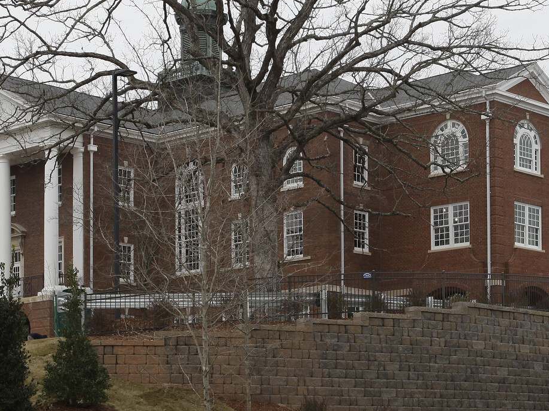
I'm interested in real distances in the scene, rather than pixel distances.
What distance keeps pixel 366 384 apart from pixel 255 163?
27.2ft

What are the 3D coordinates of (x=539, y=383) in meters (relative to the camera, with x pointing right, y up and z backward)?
(7.31, -4.93, -31.78)

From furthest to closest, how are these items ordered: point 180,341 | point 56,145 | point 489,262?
point 489,262 → point 56,145 → point 180,341

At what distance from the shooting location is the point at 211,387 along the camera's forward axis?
86.6 feet

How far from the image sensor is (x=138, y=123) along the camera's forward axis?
39008 millimetres

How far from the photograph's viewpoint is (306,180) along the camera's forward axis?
144ft

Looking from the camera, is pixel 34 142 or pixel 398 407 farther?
pixel 34 142

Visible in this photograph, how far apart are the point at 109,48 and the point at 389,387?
43.7ft

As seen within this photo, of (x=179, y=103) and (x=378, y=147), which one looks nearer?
(x=179, y=103)

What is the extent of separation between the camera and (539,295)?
34.9m

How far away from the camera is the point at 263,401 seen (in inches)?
1047

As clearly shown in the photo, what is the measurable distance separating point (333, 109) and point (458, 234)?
22.0ft

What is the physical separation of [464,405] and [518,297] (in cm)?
527

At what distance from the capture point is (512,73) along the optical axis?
140 feet

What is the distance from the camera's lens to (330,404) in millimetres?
27094

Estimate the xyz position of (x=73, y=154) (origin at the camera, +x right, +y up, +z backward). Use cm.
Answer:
(-801, 205, -4653)

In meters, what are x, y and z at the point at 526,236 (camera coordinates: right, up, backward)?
(9.37, -1.17, -42.66)

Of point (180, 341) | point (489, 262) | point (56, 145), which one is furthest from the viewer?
point (489, 262)

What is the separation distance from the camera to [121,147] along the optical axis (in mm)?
46782

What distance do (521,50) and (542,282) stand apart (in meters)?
10.8

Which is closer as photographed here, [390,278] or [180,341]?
[180,341]

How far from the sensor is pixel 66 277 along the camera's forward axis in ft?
89.9

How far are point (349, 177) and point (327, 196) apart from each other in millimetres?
1389
